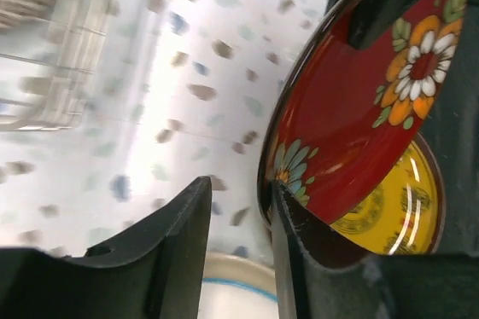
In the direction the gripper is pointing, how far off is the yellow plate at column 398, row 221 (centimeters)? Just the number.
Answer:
4.0
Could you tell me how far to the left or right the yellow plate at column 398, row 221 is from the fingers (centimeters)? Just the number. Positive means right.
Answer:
12.0
